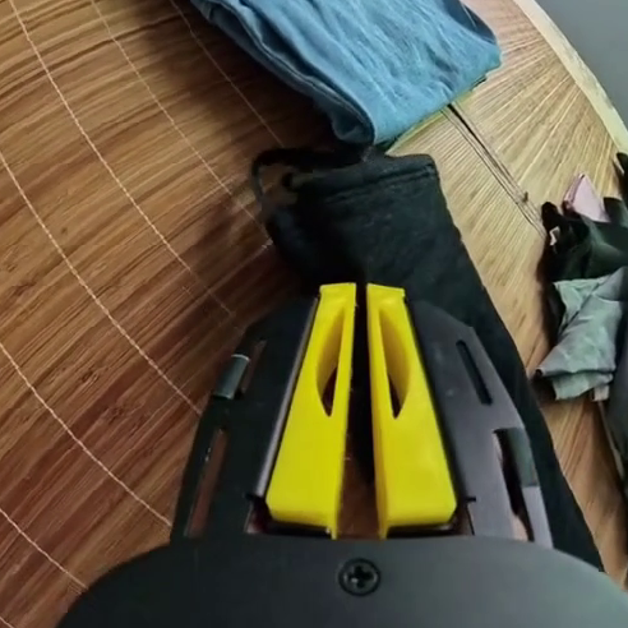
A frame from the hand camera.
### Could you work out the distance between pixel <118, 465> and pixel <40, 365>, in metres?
Roughly 0.077 m

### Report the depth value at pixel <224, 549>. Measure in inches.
Roughly 2.1 in

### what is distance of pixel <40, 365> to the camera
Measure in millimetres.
Roughly 187 mm

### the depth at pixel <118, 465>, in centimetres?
Roughly 19.5 cm

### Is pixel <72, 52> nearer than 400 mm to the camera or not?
Yep

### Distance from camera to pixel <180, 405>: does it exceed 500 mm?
Nope

